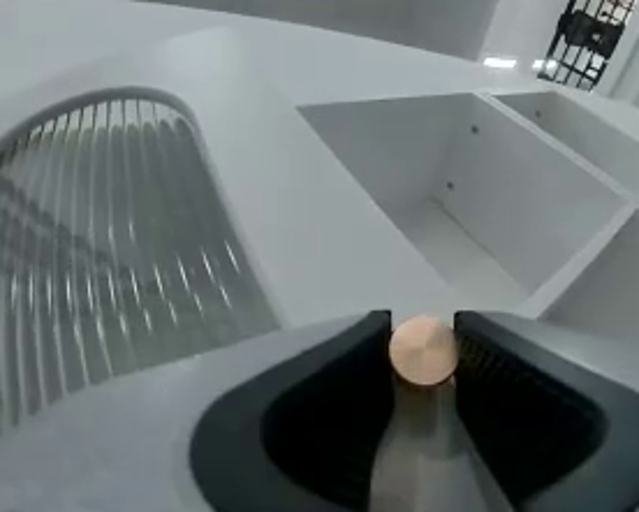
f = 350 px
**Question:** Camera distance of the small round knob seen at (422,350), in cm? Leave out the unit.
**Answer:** 10.1

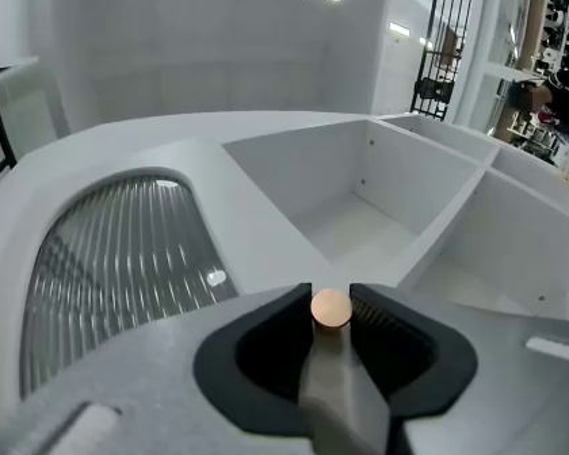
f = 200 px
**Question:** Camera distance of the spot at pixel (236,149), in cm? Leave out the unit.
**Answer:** 35.1

